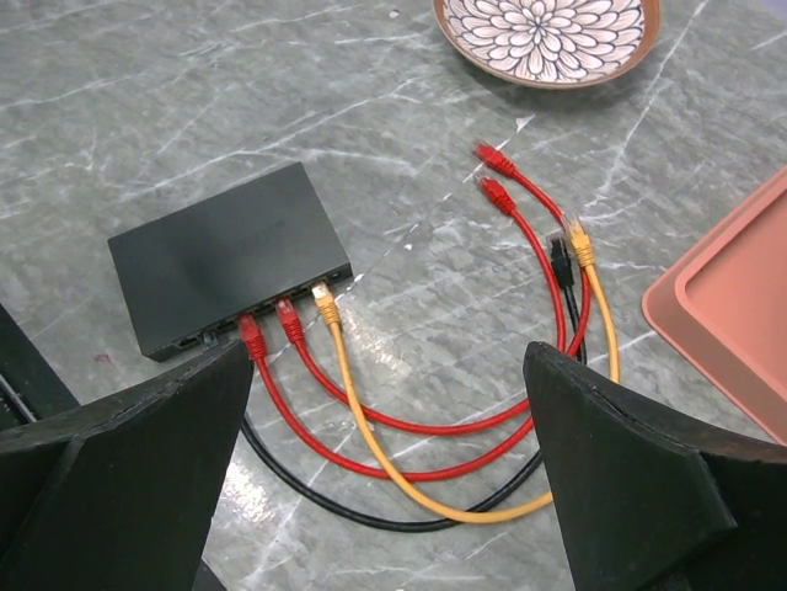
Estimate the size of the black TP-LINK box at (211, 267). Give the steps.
Real size ≈ 15.8 cm
Edge pixels: (127, 303), (328, 219)
Apparent size = sqrt((328 - 127)^2 + (303 - 219)^2) = 218 px
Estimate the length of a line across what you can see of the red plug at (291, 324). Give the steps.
Real size ≈ 3.5 cm
Edge pixels: (279, 300), (301, 343)
Apparent size = sqrt((301 - 279)^2 + (343 - 300)^2) = 48 px
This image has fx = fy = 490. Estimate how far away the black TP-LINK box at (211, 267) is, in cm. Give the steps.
Depth = focal length * real size / apparent size = 490 * 15.8 / 218 = 35.5 cm
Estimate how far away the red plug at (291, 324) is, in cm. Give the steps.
Depth = focal length * real size / apparent size = 490 * 3.5 / 48 = 35.7 cm
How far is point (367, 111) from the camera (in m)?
0.44
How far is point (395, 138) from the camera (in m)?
0.43
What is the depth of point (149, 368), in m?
0.35
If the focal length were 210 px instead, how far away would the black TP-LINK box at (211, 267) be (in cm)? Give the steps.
Depth = focal length * real size / apparent size = 210 * 15.8 / 218 = 15.2 cm
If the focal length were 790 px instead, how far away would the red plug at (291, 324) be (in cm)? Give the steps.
Depth = focal length * real size / apparent size = 790 * 3.5 / 48 = 57.6 cm
